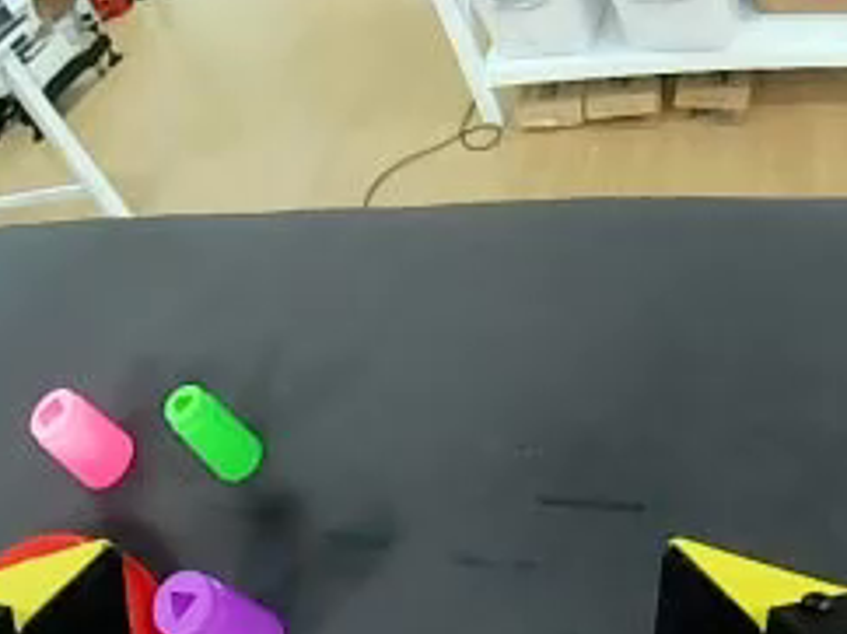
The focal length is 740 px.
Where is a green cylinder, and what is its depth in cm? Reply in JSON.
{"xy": [197, 415], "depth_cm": 34.3}
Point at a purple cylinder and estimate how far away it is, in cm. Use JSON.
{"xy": [204, 618], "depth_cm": 25.9}
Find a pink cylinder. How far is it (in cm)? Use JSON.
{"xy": [82, 439], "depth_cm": 38.2}
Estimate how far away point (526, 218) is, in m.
0.42
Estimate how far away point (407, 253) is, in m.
0.44
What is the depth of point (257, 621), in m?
0.28
